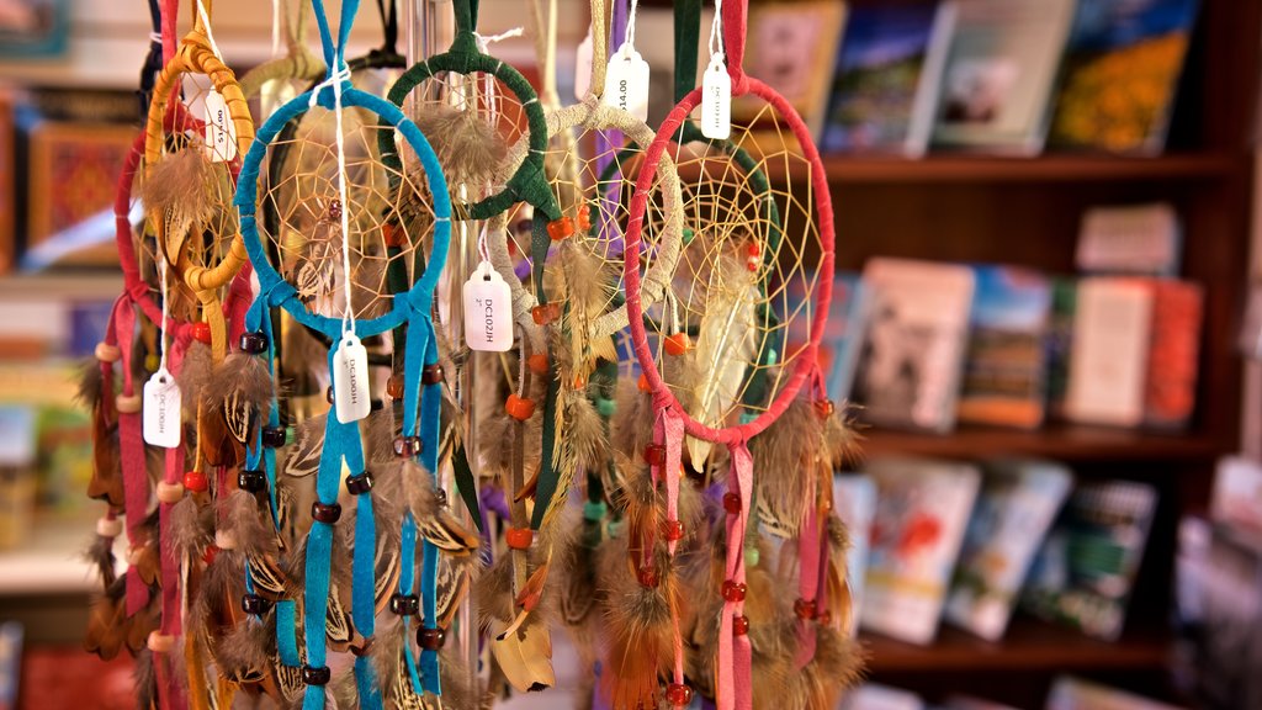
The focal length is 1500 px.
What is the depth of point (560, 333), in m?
0.512
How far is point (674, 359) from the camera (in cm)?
53.0
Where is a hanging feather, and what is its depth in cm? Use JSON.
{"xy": [179, 197], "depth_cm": 50.1}
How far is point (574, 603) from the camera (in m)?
0.553
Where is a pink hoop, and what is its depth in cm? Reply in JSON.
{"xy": [637, 238], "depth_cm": 49.4}
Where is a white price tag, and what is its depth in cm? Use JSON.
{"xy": [351, 381], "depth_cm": 48.5}
